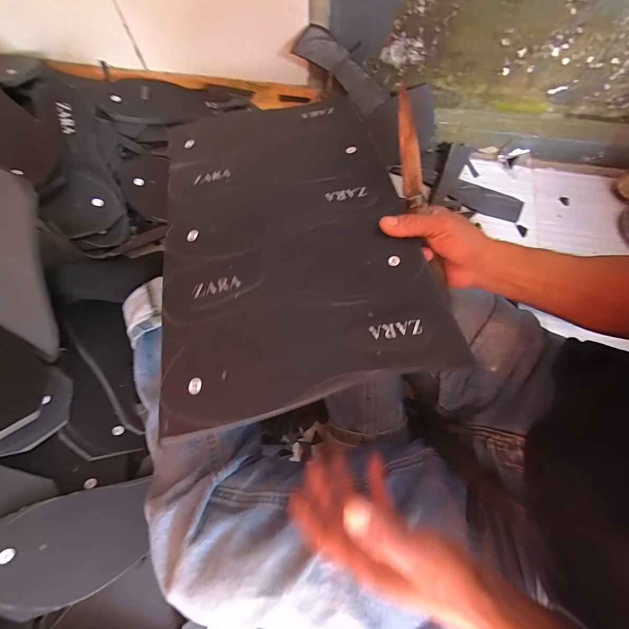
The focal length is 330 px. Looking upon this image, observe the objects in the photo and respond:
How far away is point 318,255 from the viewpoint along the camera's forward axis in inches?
13.42

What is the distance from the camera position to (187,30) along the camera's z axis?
0.545m

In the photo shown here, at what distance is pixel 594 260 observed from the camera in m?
0.330

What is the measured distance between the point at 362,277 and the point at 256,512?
0.769 ft

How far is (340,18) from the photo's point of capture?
0.524 meters

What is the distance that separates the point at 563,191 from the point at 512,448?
21.89 inches

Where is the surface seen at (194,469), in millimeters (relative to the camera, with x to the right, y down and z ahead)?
(-118, 152, 328)

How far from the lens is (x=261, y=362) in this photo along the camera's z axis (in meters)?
0.279

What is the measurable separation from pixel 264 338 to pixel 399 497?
0.708 ft

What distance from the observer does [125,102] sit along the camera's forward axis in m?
0.586

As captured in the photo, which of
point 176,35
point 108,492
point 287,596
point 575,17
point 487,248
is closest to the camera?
point 287,596

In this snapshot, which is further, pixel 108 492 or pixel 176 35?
pixel 176 35

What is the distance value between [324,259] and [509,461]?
0.277 metres

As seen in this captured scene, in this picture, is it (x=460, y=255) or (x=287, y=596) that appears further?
(x=460, y=255)

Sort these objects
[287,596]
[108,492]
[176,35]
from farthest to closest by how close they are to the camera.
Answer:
[176,35], [108,492], [287,596]

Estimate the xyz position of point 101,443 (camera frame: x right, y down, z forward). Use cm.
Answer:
(-25.7, 15.5, 40.2)

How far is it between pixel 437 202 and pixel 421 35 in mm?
256

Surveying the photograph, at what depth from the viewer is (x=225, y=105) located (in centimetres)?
61.7

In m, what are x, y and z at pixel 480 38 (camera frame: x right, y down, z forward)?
(0.258, -0.429, 0.519)

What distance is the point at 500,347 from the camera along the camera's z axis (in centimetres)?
40.2

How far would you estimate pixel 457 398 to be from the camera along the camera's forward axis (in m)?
0.409

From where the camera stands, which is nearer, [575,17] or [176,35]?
[575,17]

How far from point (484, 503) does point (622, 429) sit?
0.151m
